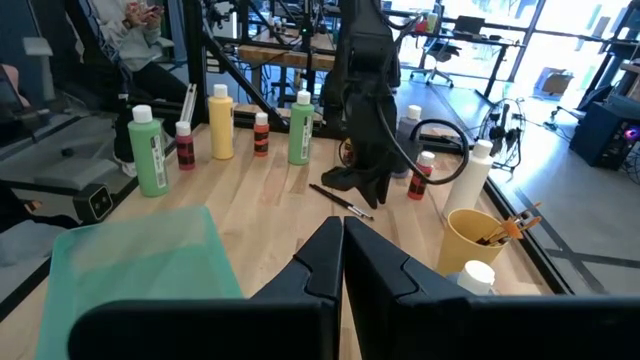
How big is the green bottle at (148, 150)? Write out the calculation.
Real size ≈ 16.5 cm
Edges: (141, 105), (155, 196)
Size in pixels = √((155 - 141)² + (196 - 105)²) = 92 px
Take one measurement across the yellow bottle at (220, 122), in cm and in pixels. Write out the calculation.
Real size ≈ 16.2 cm
Edges: (219, 84), (222, 159)
Size in pixels = √((222 - 219)² + (159 - 84)²) = 75 px
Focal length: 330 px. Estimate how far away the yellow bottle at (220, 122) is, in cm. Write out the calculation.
Depth = focal length · real size / size in pixels = 330 · 16.2 / 75 = 71.3 cm
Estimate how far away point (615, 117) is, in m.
2.691
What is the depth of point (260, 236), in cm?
53.6
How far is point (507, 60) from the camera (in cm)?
439.1
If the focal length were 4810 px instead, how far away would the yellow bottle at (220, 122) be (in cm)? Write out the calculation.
Depth = focal length · real size / size in pixels = 4810 · 16.2 / 75 = 1039.0 cm
